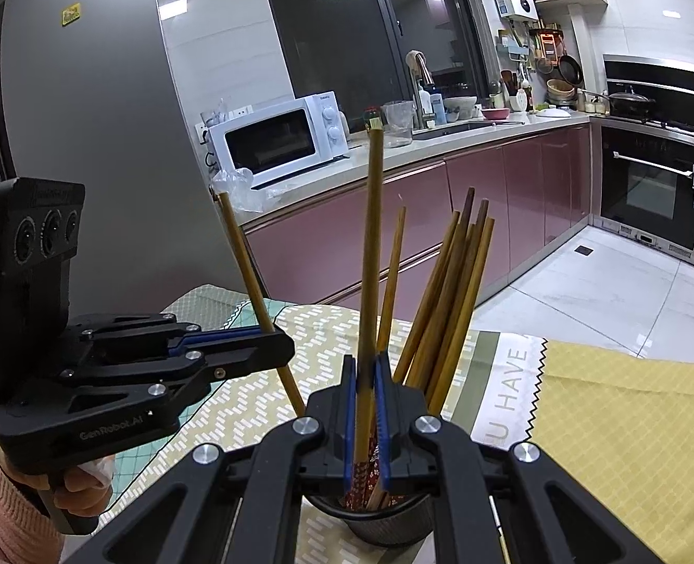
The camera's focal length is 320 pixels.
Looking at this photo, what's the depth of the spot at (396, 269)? About 0.198 m
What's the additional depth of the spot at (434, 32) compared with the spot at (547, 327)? About 0.343 m
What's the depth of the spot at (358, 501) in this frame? About 0.171 m
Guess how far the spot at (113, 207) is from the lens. About 0.580 m
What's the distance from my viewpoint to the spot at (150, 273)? About 0.678 m
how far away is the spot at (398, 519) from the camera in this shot About 0.139 m
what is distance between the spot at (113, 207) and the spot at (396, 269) About 0.709 m
